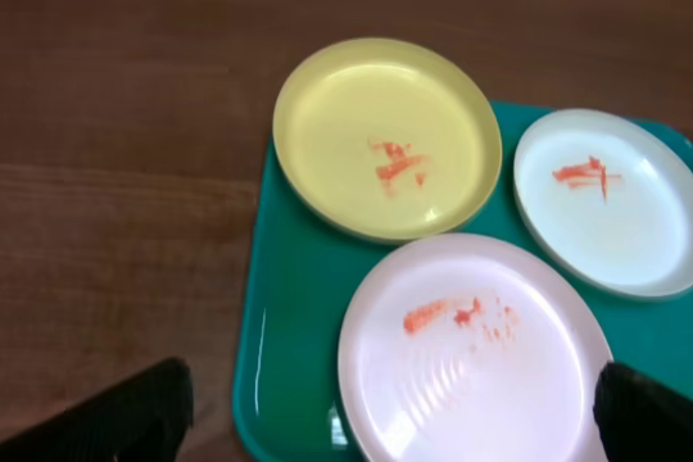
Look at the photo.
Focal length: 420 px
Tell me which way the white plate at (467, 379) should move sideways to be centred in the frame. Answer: left
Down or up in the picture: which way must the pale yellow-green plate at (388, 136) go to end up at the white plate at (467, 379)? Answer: down
